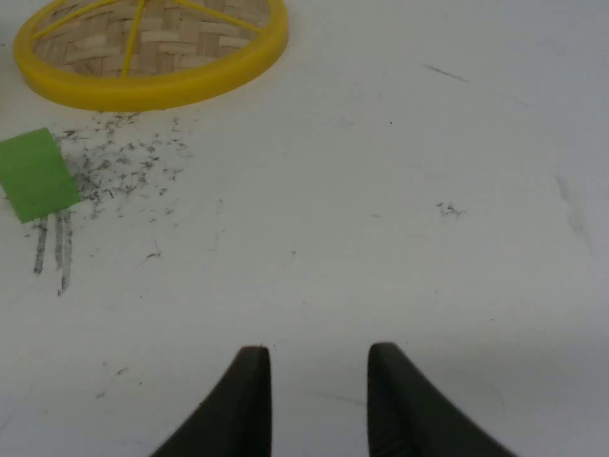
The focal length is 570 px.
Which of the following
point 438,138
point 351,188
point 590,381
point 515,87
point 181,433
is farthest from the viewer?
point 515,87

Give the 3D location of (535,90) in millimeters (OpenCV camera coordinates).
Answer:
(162, -97, 412)

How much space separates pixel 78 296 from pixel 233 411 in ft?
0.745

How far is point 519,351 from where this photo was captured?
10.15 inches

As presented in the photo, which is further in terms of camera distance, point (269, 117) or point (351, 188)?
point (269, 117)

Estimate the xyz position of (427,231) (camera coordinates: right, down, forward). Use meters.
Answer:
(0.067, 0.002, 0.315)

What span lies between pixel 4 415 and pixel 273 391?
0.376ft

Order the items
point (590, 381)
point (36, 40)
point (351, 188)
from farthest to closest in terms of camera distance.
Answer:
point (36, 40), point (351, 188), point (590, 381)

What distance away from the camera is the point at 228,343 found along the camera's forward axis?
0.872ft

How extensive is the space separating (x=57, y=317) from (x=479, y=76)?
0.329 meters

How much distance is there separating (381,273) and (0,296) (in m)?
0.194

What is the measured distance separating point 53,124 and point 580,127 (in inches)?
14.02

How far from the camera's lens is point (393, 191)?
34.0 cm

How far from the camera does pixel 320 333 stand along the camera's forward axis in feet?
0.879

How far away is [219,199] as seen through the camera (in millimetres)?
340

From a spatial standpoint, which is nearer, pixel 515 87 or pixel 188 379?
pixel 188 379

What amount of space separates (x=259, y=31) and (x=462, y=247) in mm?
249

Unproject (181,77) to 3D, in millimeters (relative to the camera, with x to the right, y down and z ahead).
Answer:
(-88, -107, 410)

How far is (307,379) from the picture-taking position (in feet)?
0.821

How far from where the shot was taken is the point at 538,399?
240 millimetres

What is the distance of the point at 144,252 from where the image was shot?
31.1 centimetres

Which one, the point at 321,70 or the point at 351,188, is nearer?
the point at 351,188

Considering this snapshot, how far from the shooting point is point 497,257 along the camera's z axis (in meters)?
0.299
